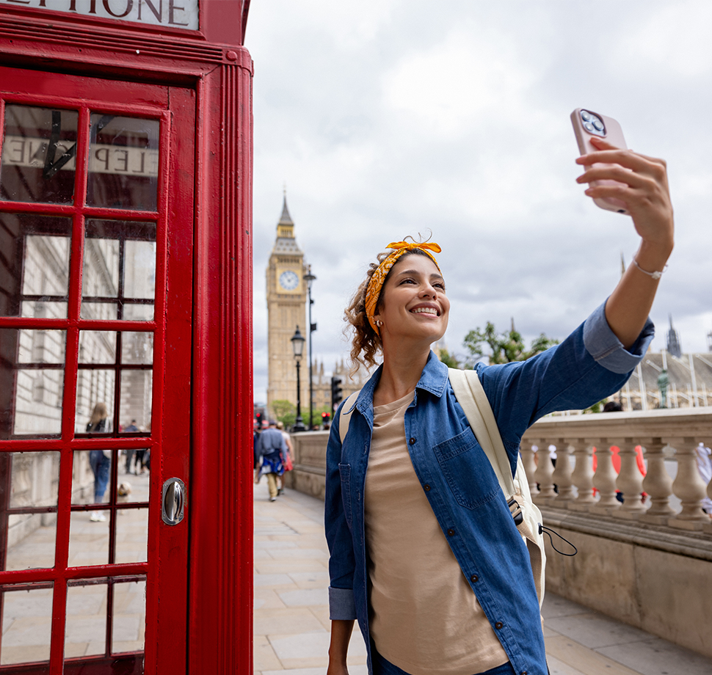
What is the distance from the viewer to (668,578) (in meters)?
3.93

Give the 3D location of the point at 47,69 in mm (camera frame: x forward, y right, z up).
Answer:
(2084, -1144, 994)

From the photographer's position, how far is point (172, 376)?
2021mm

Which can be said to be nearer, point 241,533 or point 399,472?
point 399,472

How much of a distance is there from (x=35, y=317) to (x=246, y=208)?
0.86m

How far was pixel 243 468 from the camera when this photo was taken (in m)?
2.04

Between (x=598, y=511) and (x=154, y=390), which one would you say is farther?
(x=598, y=511)

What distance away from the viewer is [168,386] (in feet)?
6.61

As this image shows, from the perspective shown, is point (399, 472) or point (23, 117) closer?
point (399, 472)

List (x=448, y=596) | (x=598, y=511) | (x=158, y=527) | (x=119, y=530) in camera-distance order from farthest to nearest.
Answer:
(x=598, y=511)
(x=119, y=530)
(x=158, y=527)
(x=448, y=596)

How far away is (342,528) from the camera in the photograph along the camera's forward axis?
184 cm

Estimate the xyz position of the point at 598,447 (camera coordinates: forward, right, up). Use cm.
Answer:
(493, 213, -97)

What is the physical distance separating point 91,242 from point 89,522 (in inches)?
45.9

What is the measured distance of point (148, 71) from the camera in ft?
7.05

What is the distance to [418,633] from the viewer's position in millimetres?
1495

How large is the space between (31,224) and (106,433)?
1.03 m

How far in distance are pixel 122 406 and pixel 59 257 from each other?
2.76 ft

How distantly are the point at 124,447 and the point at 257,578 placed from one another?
4.72m

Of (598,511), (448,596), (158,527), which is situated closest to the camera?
(448,596)

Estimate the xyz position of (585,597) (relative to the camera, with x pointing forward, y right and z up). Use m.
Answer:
(4.72, 1.93, -2.19)

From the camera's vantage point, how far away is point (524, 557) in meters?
1.53

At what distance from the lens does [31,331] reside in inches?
83.0

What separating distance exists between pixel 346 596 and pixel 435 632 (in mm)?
404
